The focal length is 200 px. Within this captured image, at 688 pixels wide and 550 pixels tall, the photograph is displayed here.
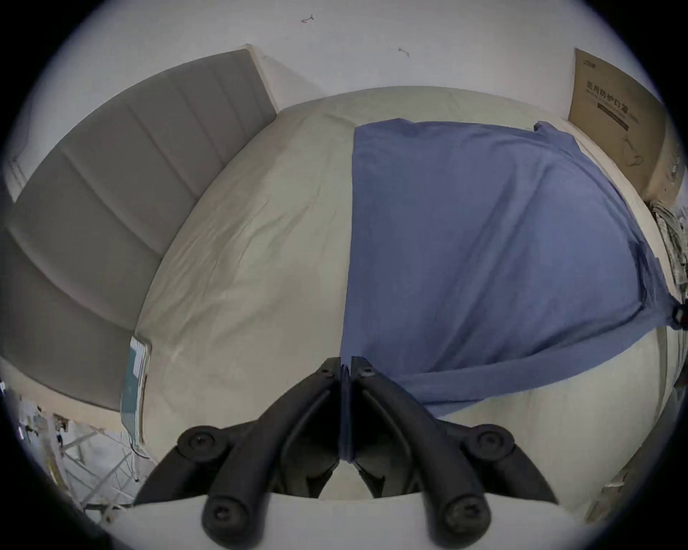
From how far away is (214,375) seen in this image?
0.16m

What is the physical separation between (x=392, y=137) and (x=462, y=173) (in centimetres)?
15.3

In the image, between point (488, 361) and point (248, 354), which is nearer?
point (488, 361)

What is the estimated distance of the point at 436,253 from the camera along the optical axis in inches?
6.71

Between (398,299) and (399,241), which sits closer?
(398,299)

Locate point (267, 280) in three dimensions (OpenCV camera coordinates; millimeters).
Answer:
(-79, 5, 200)

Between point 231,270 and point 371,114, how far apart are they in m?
0.47

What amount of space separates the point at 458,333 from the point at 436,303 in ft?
0.10

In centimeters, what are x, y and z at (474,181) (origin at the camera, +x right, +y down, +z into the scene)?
(16.2, -11.7, 20.3)

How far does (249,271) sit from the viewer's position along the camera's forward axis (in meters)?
0.21

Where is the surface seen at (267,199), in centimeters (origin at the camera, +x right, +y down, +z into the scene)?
(-11.6, -11.6, 27.9)

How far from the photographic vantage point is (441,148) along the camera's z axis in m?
0.25

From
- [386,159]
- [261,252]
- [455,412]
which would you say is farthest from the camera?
[386,159]

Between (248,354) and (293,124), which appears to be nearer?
(248,354)

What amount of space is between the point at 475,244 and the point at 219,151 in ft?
1.99

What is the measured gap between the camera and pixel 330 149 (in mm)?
319

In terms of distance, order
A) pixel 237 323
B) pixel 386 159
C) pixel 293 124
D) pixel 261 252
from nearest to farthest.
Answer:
1. pixel 237 323
2. pixel 261 252
3. pixel 386 159
4. pixel 293 124

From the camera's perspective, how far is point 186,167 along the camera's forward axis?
327 millimetres

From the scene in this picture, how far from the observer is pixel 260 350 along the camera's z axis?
16.3cm

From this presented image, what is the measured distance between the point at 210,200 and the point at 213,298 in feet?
0.87

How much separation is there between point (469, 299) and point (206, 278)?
11.49 inches

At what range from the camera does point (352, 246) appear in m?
0.20

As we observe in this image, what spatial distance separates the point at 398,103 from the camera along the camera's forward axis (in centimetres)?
42.2
